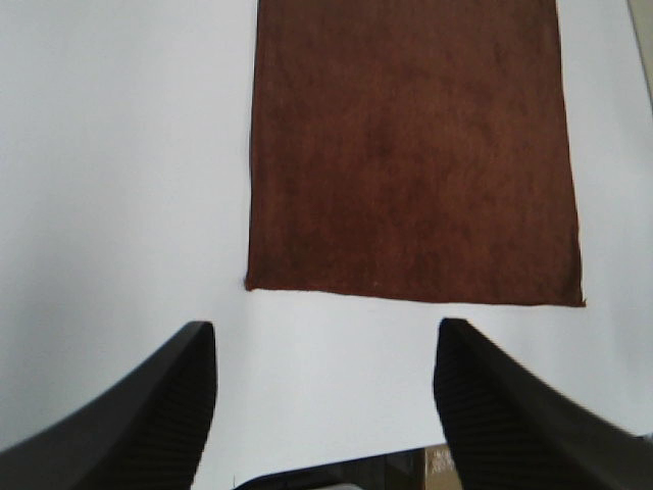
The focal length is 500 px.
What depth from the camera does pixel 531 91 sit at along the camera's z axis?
1.566 feet

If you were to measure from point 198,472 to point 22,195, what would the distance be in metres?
0.16

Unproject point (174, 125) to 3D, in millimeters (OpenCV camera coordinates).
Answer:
(-84, -54, 282)

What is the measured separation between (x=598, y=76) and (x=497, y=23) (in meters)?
0.16

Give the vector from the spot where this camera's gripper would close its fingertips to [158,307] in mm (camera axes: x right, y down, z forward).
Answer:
(-85, 12, 139)

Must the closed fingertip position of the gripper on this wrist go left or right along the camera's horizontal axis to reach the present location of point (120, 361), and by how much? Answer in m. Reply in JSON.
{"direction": "left", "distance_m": 0.099}

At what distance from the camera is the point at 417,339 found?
0.35m

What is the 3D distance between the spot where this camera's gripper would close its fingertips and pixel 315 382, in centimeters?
19.2

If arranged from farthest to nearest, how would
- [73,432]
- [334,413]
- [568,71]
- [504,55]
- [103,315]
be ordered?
[568,71]
[504,55]
[334,413]
[103,315]
[73,432]

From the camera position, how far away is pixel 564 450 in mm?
68

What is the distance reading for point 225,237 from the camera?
286 millimetres

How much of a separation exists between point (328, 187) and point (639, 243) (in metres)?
0.40

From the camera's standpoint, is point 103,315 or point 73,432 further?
point 103,315

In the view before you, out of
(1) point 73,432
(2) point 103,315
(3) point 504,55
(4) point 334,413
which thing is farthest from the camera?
(3) point 504,55

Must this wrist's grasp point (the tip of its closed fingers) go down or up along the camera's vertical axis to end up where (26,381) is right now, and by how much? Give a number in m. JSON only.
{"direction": "down", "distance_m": 0.038}

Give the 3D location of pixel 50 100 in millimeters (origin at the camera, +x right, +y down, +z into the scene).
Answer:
(-135, -60, 250)

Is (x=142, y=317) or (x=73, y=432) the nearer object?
(x=73, y=432)

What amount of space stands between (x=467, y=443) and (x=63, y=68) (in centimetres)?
25.4

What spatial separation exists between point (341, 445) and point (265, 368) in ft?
0.23

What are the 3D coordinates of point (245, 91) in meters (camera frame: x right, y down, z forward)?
(-0.049, -0.081, 0.310)

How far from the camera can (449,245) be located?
15.05 inches

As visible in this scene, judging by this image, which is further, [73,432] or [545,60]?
[545,60]

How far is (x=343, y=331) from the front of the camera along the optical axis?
12.52 inches

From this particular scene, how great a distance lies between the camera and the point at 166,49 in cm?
28.8

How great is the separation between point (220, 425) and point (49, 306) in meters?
0.10

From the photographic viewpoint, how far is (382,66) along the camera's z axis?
37.7cm

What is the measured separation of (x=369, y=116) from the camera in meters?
0.36
